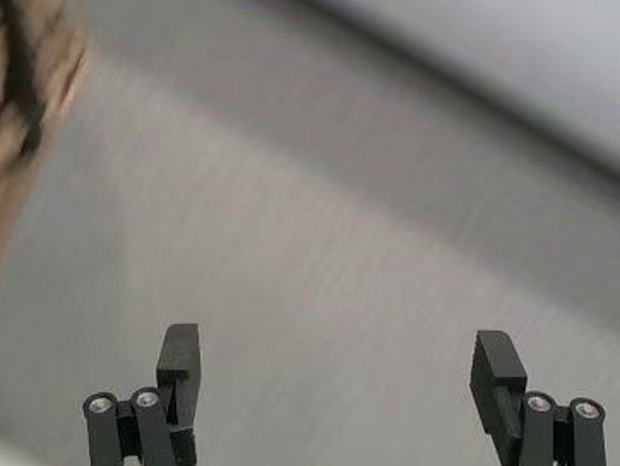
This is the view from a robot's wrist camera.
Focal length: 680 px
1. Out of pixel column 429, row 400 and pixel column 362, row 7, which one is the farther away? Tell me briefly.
Pixel column 429, row 400, by depth.
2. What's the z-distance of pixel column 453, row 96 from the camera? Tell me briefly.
It's 54.9 centimeters away.
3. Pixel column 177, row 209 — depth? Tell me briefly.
Somewhere near 59.4 centimeters.
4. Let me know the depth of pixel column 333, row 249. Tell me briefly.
I'd say 60.6 centimeters.
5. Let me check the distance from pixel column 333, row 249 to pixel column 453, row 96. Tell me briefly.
It comes to 16.8 centimeters.
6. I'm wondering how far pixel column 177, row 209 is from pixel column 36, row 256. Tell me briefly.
Around 14.0 centimeters, point to point.
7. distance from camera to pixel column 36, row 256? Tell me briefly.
Somewhere near 61.5 centimeters.
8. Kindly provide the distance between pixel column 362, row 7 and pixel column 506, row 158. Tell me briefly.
17.8 centimeters or so.
